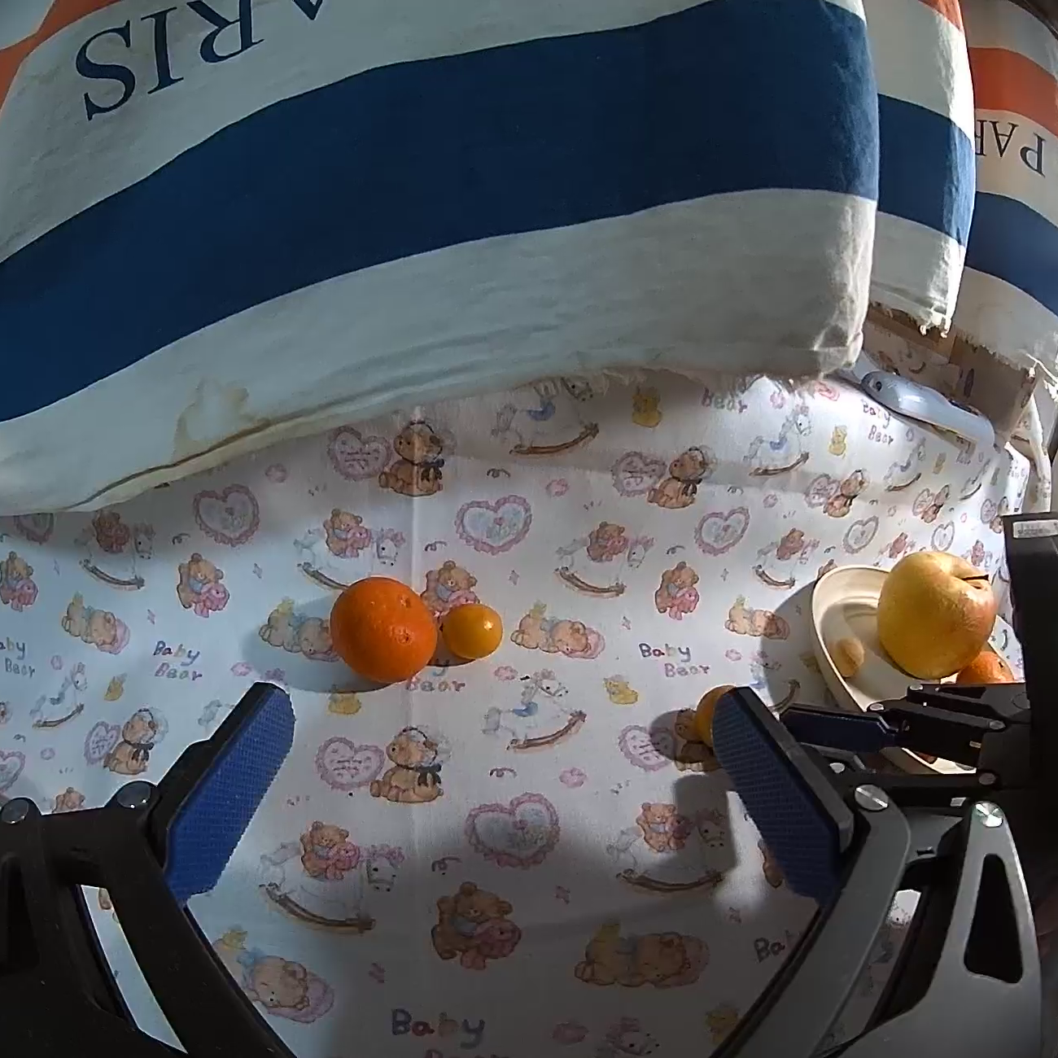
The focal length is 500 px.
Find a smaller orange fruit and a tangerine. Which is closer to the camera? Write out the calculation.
Smaller orange fruit: pixel (471, 630), depth: about 23.6 cm
Tangerine: pixel (381, 626), depth: about 20.9 cm
Compare the depths: 20.9 < 23.6
Closer: tangerine
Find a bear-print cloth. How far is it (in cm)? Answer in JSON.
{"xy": [462, 839], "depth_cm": 16.7}
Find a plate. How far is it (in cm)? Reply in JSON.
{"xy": [847, 592], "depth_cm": 29.6}
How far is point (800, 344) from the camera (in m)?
0.100
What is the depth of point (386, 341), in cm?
13.3
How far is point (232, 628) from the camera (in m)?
0.234
